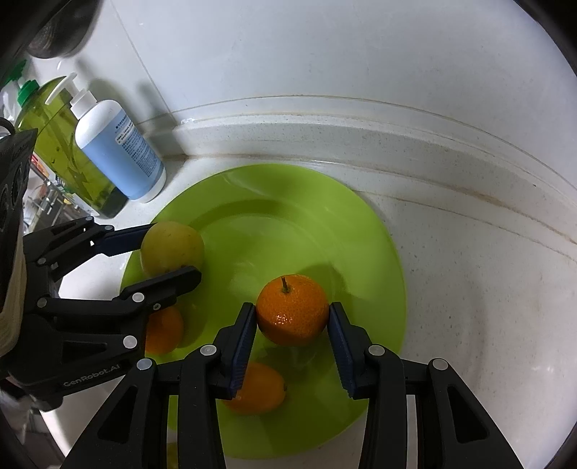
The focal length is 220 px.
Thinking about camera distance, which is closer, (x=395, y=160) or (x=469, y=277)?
(x=469, y=277)

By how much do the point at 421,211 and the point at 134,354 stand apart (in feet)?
0.695

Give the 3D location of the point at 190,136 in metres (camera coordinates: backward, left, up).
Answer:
(-0.211, 0.115, 0.127)

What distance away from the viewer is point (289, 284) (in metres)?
0.111

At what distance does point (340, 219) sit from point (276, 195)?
5.5cm

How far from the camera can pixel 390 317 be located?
0.371ft

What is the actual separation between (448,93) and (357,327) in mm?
172

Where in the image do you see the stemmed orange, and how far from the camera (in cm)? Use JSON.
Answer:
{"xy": [292, 309], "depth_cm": 10.3}

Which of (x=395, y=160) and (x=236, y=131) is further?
(x=236, y=131)

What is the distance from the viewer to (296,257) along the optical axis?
0.154m

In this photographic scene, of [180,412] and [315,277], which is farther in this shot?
[315,277]

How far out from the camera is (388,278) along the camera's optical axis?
0.123 metres

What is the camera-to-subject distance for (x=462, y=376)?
0.100m

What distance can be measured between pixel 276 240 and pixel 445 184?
0.162 m

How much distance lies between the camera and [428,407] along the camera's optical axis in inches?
1.94

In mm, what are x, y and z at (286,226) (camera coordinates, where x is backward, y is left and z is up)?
(-166, 4, 17)

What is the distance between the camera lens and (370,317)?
0.118m

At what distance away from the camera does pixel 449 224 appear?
15.0 cm
